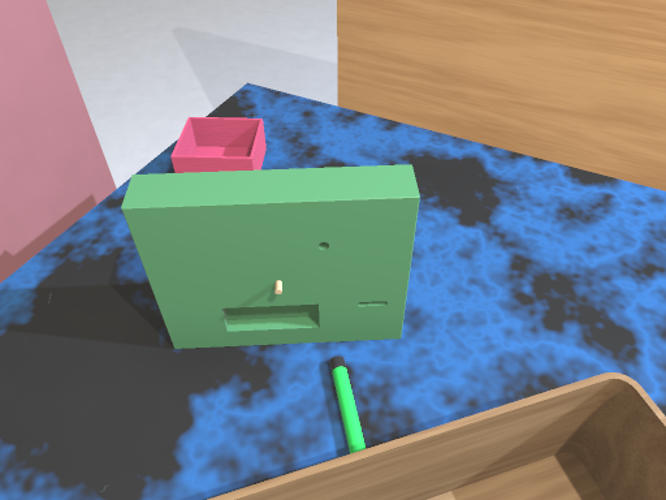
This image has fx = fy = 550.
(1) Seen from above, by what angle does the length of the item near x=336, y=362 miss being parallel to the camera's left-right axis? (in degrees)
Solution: about 79°
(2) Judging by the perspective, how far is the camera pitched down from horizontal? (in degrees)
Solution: about 45°
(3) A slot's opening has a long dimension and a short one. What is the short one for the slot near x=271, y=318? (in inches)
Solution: about 1in
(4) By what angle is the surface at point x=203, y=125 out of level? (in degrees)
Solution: about 89°
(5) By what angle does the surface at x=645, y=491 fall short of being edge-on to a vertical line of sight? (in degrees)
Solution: about 0°
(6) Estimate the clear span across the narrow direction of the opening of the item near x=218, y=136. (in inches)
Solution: about 2in
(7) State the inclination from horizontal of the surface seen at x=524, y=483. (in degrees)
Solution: about 0°
